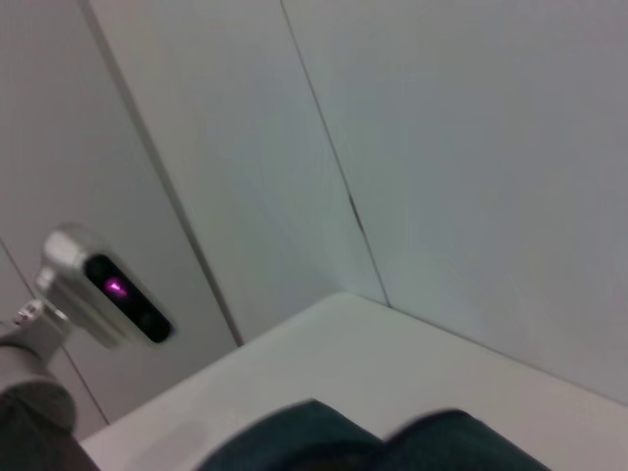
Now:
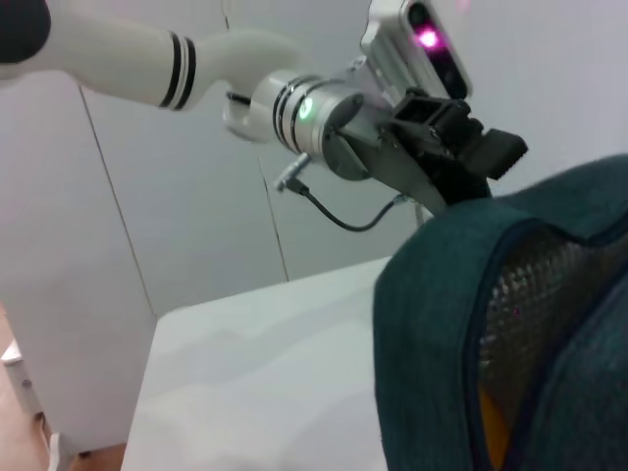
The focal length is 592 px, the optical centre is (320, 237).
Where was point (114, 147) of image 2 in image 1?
out of view
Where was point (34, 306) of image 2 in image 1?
out of view
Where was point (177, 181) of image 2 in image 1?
out of view
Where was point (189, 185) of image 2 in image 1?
out of view
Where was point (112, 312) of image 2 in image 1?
out of view
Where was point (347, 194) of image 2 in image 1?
hidden
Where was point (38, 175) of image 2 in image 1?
out of view
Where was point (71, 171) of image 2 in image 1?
out of view
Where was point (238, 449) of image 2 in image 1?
out of view
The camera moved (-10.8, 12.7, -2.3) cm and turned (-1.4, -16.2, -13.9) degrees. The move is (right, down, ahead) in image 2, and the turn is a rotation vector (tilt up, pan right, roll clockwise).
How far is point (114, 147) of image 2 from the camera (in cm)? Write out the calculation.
Same point in image 1: out of view, so can't triangulate
Estimated depth ≈ 135.2 cm
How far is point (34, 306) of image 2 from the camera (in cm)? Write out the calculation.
Same point in image 1: out of view, so can't triangulate
Estimated depth ≈ 150.3 cm
